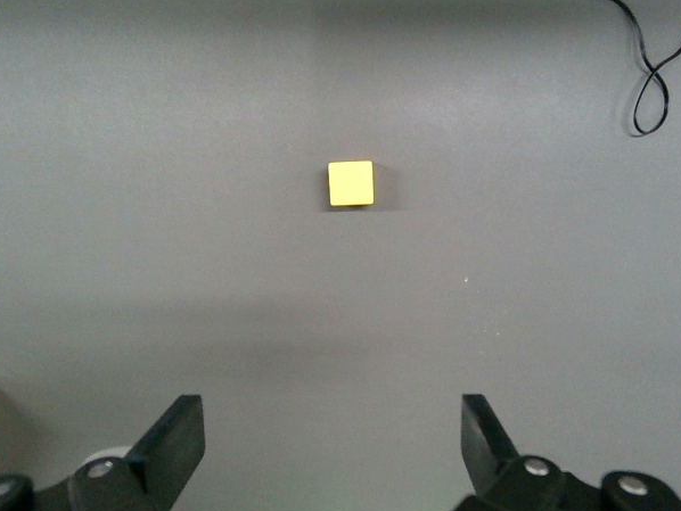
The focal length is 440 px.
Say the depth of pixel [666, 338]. 56.6 cm.
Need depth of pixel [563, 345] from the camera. 57.8 cm.
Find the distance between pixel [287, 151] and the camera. 56.0 cm.
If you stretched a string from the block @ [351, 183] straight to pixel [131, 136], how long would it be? 29.8 cm.
